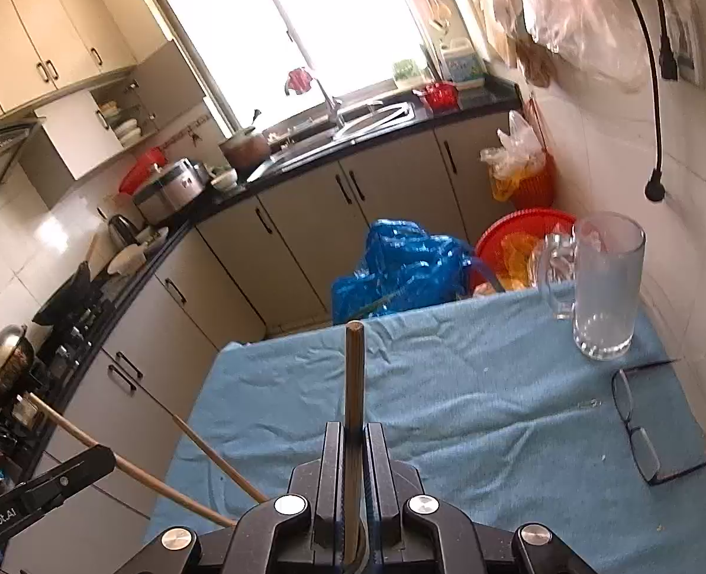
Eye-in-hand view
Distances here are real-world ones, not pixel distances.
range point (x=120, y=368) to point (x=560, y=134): 1486 mm
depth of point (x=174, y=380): 1211 mm
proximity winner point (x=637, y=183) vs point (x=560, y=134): point (x=637, y=183)
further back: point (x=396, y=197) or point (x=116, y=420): point (x=396, y=197)
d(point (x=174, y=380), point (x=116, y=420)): 316 mm
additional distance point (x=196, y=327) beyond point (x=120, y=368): 409 mm
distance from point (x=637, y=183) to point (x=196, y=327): 1517 mm
